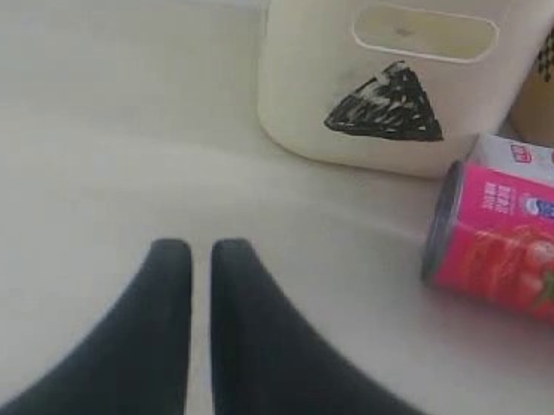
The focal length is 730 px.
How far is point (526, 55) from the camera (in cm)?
42.5
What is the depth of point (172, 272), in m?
0.103
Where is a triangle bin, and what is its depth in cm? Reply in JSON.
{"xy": [332, 50], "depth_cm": 42.2}
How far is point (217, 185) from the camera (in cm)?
43.8
